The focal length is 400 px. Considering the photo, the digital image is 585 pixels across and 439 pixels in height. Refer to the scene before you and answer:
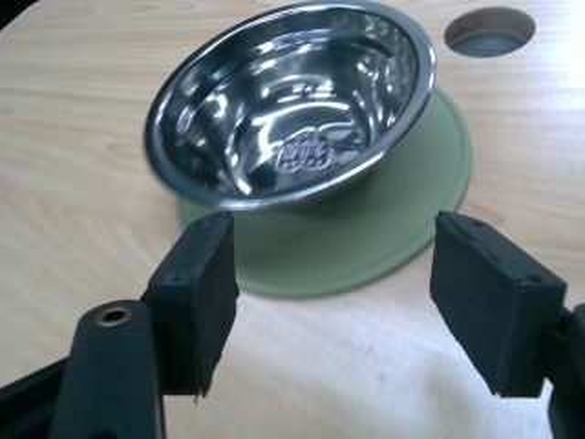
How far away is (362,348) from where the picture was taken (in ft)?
0.512

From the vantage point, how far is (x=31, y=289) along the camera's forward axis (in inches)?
8.97

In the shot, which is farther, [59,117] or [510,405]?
[59,117]

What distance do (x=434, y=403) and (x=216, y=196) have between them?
0.371 feet

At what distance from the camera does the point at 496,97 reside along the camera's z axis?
0.205 metres

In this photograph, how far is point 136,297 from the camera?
20.3 centimetres

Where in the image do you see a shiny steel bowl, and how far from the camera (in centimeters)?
(293, 101), 23.0 centimeters

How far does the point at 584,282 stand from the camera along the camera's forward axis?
14.5 cm

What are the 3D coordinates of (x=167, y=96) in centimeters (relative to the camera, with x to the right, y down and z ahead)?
(-6.6, -6.5, 20.9)

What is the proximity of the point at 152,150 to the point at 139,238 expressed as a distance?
6.0 cm

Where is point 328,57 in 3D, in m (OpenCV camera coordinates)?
(0.020, -0.090, 0.221)

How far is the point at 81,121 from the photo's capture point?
314 millimetres

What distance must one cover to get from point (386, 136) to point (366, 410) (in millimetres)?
104

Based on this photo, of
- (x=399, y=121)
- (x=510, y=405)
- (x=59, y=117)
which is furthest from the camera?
(x=59, y=117)

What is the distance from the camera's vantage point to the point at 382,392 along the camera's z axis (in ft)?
0.476

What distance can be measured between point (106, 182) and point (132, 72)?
124 mm

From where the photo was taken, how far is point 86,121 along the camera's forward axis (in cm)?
31.2

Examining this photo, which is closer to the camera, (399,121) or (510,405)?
(510,405)
